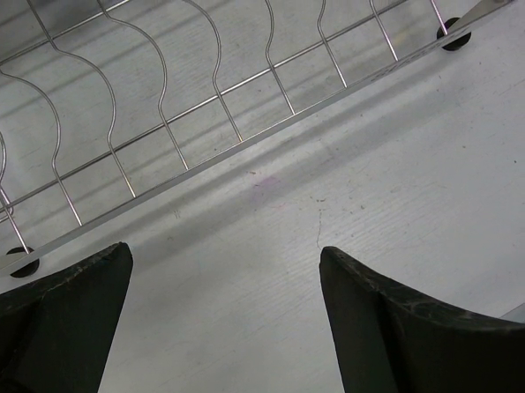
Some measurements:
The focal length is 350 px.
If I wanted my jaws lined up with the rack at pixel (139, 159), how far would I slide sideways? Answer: Left: 6.9 centimetres.
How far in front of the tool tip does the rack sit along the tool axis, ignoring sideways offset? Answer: 11.8 centimetres.
